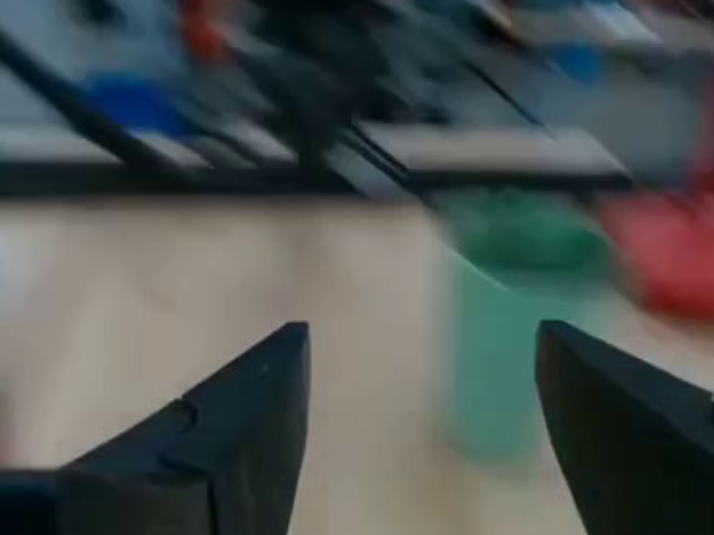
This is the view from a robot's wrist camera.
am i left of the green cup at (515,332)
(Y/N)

Y

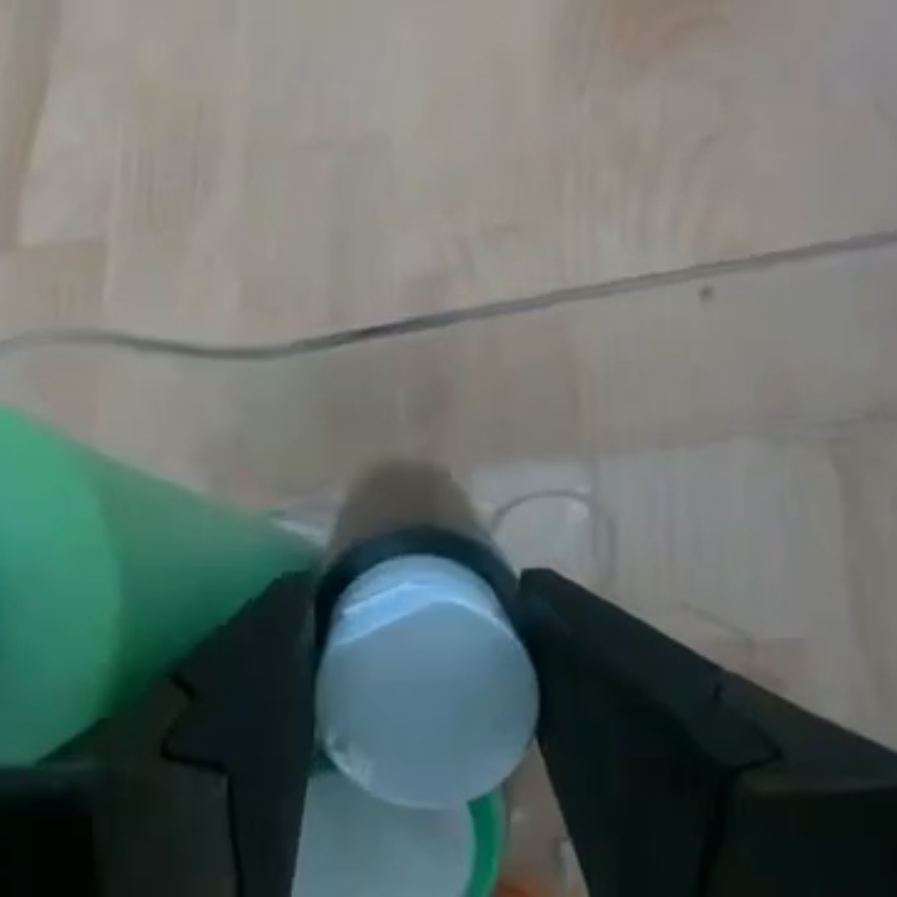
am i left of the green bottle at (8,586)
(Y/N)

N

